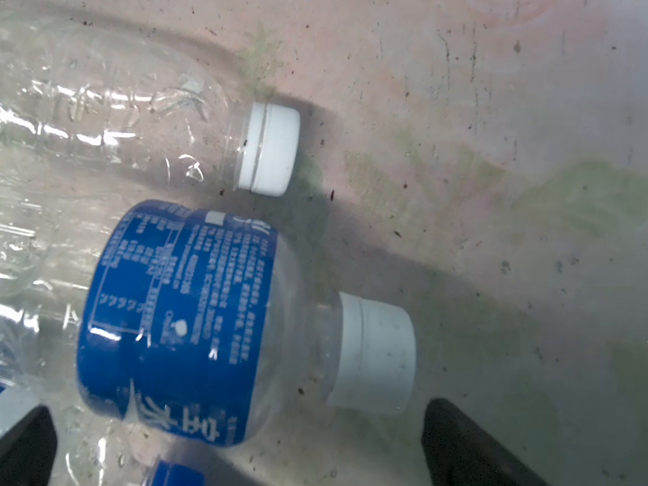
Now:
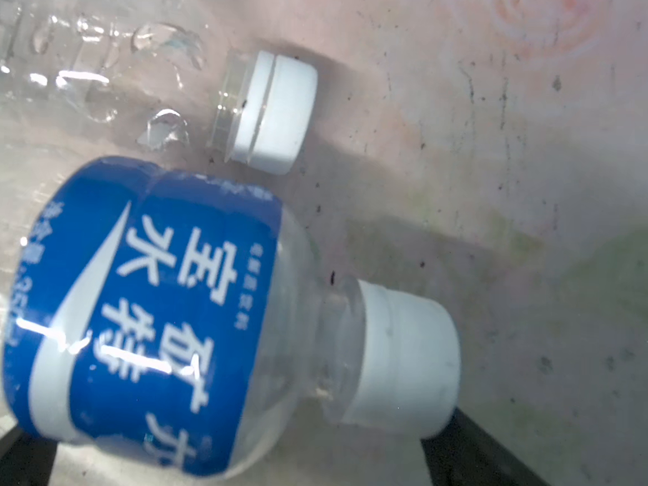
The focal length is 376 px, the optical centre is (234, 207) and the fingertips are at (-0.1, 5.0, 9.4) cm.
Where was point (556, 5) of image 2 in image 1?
out of view
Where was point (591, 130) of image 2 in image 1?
[545, 83]
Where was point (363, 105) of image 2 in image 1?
[360, 63]
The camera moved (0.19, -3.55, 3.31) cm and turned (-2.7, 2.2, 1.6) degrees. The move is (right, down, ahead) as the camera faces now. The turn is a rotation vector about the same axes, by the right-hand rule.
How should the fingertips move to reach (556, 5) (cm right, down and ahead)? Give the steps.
Same point in image 1: out of view, so can't triangulate
Estimated depth ≈ 13.3 cm
Right of the camera ≈ 11.4 cm
Down from the camera ≈ -6.7 cm
Offset = (right, down, depth) - fingertips = (11.4, -6.7, 13.3) - (-0.1, 5.0, 9.4) = (11.5, -11.7, 3.9) cm
Would the fingertips close on that exact spot? no
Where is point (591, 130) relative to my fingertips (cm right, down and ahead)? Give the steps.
Same point in image 1: (545, 83)
Lens distortion: small
Without the rotation = (545, 83) rotated by (2.7, -2.2, -1.6) degrees = (523, 59)
Parallax in y = 59 - 130 = -71 px
Pixels from centre = 59 - 207 = -148 px
Depth = (focal length × move down - pixels from centre × move ahead) / parallax = (376 × (-3.55) - (-148) × 3.31) / (-71) = (-1334.8 - (-489.88)) / (-71) = -844.92 / (-71) = 11.9 cm
Right of the camera = (x - centre x) × depth / focal length = (591 - 234) × 11.9 / 376 = 11.3 cm
Down from the camera = (y - centre y) × depth / focal length = (130 - 207) × 11.9 / 376 = -2.4 cm
Offset = (right, down, depth) - fingertips = (11.3, -2.4, 11.9) - (-0.1, 5.0, 9.4) = (11.4, -7.4, 2.5) cm
Would the fingertips close on that exact spot? no
